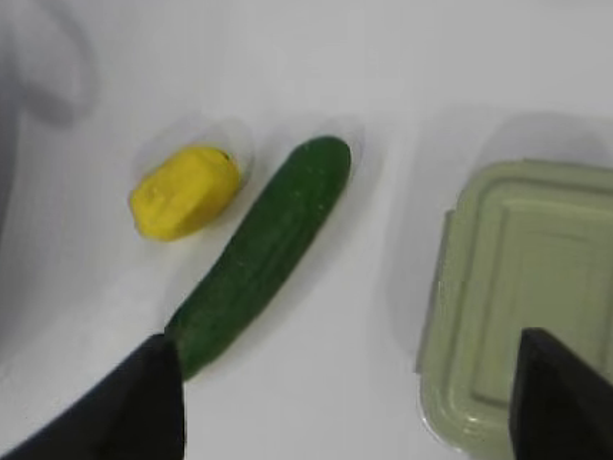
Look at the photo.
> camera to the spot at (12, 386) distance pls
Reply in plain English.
Along the camera's viewing axis, the spot at (12, 386) is 0.468 m out.
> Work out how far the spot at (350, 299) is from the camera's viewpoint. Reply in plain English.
By my estimate, the spot at (350, 299) is 0.413 m from the camera.
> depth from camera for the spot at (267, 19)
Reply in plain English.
In this image, the depth of the spot at (267, 19) is roughly 0.469 m.
